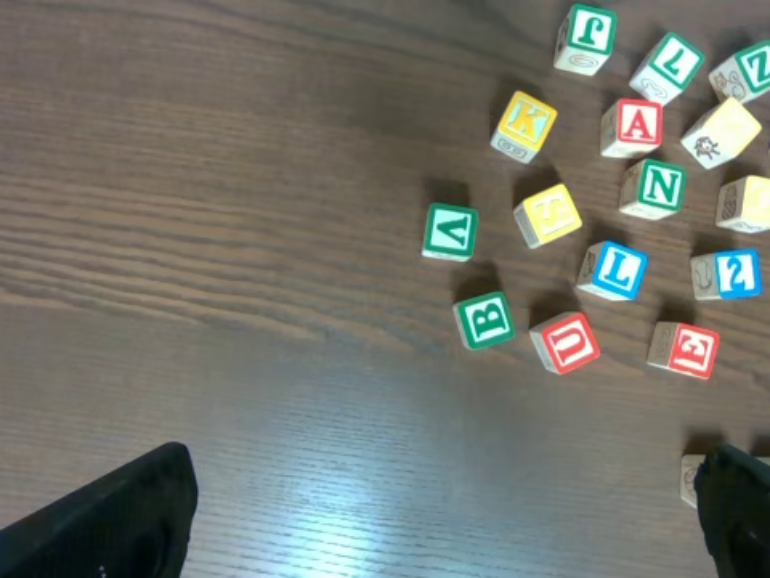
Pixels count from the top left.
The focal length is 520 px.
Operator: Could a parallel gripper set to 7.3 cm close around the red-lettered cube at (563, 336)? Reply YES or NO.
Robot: YES
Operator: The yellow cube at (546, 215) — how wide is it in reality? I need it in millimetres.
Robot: approximately 37 mm
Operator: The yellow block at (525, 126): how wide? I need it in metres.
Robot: approximately 0.031 m
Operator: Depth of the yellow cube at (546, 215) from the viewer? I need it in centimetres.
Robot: approximately 32.7 cm
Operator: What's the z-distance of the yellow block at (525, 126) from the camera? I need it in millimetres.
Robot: approximately 329 mm
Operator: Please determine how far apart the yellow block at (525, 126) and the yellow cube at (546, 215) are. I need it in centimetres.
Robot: approximately 5.9 cm
